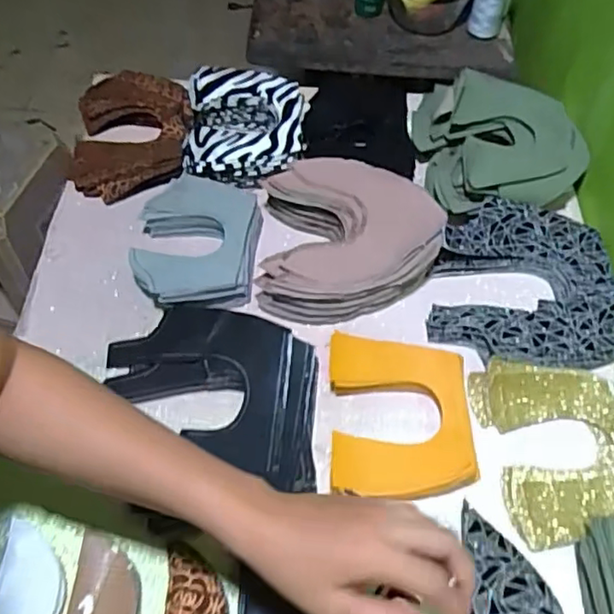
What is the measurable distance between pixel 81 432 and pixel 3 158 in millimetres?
997

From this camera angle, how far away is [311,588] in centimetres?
34.0

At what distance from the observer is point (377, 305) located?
2.062ft

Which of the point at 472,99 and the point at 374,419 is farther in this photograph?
the point at 472,99

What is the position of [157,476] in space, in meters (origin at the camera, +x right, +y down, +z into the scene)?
(-0.090, 0.102, 0.371)

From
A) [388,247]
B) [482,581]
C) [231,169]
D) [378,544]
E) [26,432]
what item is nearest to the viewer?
[378,544]

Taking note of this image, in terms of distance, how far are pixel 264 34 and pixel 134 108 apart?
0.257 meters

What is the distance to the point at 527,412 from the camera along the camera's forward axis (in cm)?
57.7

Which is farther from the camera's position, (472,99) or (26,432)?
(472,99)

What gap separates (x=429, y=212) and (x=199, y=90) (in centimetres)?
32.0

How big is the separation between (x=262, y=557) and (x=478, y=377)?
1.015 feet

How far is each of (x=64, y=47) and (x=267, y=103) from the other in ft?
4.743

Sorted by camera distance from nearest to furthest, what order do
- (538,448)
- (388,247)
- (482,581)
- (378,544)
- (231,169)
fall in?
1. (378,544)
2. (482,581)
3. (538,448)
4. (388,247)
5. (231,169)

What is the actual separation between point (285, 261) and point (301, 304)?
0.045m

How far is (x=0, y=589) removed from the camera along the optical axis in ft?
1.524

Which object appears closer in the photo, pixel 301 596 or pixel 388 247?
pixel 301 596

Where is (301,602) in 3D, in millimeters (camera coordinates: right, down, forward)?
(-3, 163, 342)

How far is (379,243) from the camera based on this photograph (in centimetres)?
62.8

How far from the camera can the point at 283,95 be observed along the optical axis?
2.460 feet

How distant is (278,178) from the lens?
67.7 centimetres

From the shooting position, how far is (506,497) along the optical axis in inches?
21.06

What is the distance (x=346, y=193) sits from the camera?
2.193 ft

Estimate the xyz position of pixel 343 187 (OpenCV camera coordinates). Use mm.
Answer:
(40, -129, 672)
